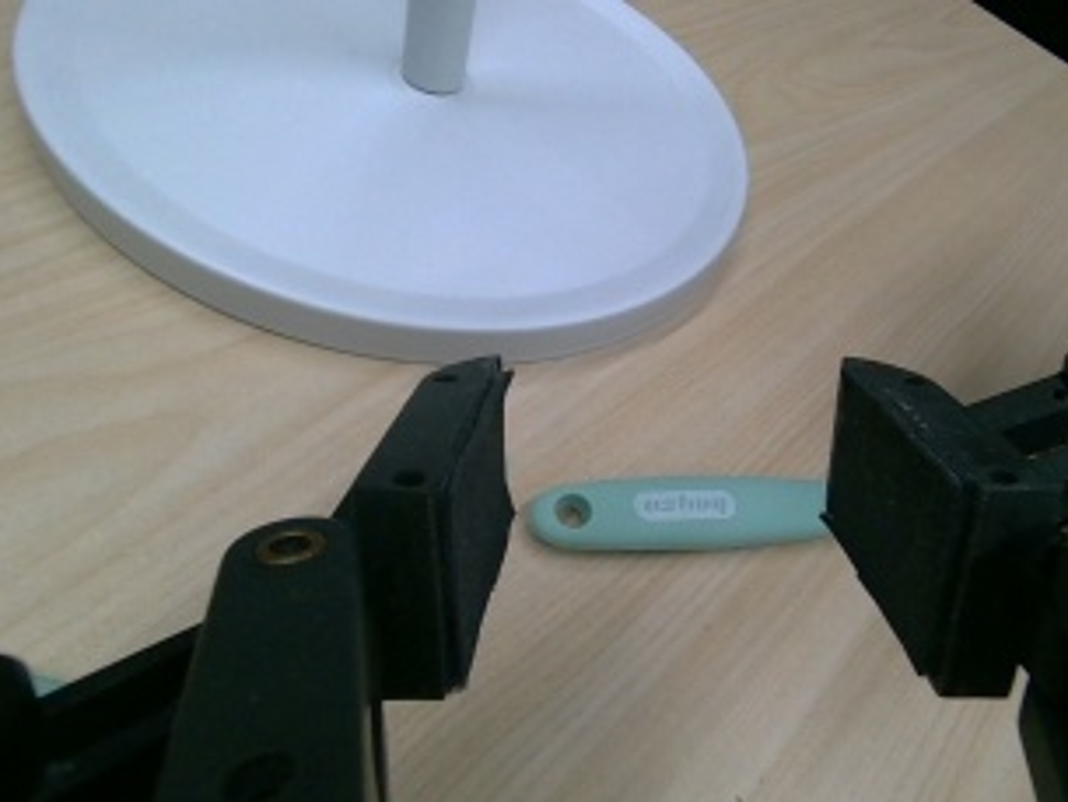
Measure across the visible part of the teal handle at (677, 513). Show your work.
Real size ≈ 1.6 cm
Edge pixels: (677, 478), (677, 548)
Size in the image = 548 − 478 = 70 px
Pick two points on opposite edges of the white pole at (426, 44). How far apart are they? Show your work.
Real size ≈ 1.8 cm
Edge pixels: (404, 42), (467, 48)
Size in the image = √((467 − 404)² + (48 − 42)²) = 63 px
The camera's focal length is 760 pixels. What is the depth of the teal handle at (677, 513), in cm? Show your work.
Distance from the camera = focal length × real size / size in the image = 760 × 1.6 / 70 = 17.4 cm
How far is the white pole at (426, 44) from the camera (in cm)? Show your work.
Distance from the camera = focal length × real size / size in the image = 760 × 1.8 / 63 = 21.7 cm
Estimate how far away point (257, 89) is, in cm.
20.7
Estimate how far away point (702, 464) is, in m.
0.190
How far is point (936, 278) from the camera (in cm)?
27.1
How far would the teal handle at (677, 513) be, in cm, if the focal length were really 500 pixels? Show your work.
Distance from the camera = focal length × real size / size in the image = 500 × 1.6 / 70 = 11.4 cm
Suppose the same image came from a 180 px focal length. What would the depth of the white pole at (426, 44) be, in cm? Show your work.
Distance from the camera = focal length × real size / size in the image = 180 × 1.8 / 63 = 5.1 cm
